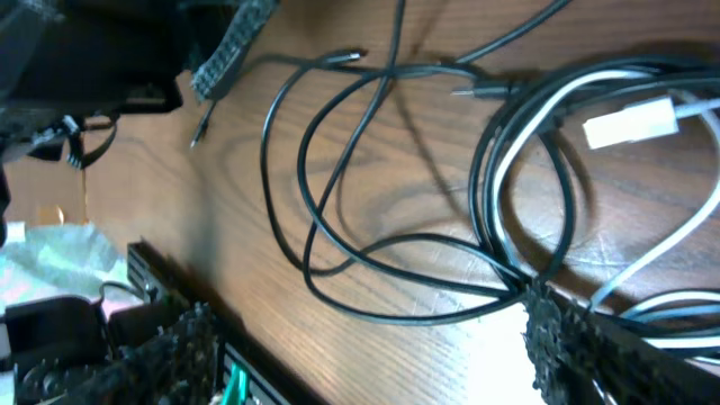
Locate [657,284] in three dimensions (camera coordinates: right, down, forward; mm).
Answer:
(121, 34, 145)

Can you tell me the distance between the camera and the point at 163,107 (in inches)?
8.52

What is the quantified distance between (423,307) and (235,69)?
0.179 m

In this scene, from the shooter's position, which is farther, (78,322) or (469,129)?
(78,322)

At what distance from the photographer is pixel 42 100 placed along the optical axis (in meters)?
0.148

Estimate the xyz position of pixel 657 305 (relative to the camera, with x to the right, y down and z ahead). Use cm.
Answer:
(12.1, 4.2, 14.5)

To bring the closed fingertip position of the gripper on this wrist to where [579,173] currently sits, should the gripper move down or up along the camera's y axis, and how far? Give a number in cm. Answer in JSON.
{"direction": "up", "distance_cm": 4.7}

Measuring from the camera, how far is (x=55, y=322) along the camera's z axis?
1.120 feet

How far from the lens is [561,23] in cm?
16.1

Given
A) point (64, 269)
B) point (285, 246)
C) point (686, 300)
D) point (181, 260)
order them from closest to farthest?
point (686, 300)
point (285, 246)
point (181, 260)
point (64, 269)

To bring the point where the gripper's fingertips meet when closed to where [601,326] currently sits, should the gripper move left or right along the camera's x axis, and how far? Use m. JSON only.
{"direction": "right", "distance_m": 0.048}

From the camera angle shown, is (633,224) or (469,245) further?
(469,245)

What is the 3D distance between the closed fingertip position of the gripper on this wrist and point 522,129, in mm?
117

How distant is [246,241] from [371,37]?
0.721 ft

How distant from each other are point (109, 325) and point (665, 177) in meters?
0.451

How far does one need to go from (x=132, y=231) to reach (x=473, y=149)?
58.8 centimetres

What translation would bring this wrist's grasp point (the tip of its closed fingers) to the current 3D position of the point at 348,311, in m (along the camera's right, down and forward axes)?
(-0.006, 0.044, 0.167)

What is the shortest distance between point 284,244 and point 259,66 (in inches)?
6.16

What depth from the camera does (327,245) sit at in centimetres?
27.6

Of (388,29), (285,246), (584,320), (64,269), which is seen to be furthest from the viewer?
(64,269)

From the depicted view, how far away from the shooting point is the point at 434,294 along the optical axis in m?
0.216

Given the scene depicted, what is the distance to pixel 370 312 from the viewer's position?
0.251 metres

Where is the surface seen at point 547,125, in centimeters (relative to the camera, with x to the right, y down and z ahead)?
(8.5, -3.4, 16.2)

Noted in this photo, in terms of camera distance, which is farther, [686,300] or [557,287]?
[557,287]

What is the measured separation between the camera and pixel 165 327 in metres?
0.381

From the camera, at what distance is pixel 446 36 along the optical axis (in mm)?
199

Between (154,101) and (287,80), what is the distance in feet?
0.369
